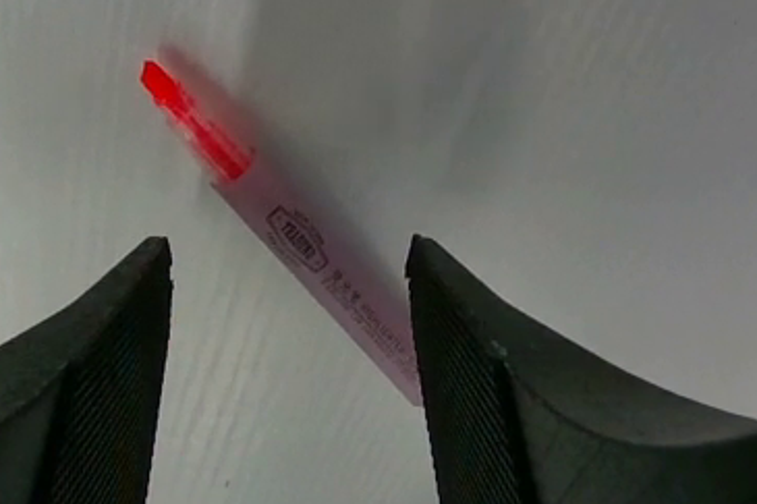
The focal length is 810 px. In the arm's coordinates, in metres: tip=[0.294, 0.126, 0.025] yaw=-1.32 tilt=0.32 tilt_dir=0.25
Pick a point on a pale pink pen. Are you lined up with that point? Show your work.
Pale pink pen: at (303, 249)
Where the gripper would land: (286, 218)
Error right in the picture ≈ 0.003 m
Error up in the picture ≈ -0.008 m
Picture right, in the arm's axes = (cos(yaw), sin(yaw)) = (cos(-1.32), sin(-1.32)) = (0.248, -0.969)
Picture up, in the arm's axes = (-sin(yaw), cos(yaw)) = (0.969, 0.248)
Move = error right × picture right + error up × picture up = 0.003 × (0.248, -0.969) + (-0.008) × (0.969, 0.248) = (-0.007, -0.005) m
Target = tip + move = (0.294, 0.126) + (-0.007, -0.005) = (0.287, 0.121) m
Length of the move = √((-0.007)² + (-0.005)²) = 0.009 m
Lined up (within 0.02 m)? 0.009 < 0.02, so yes
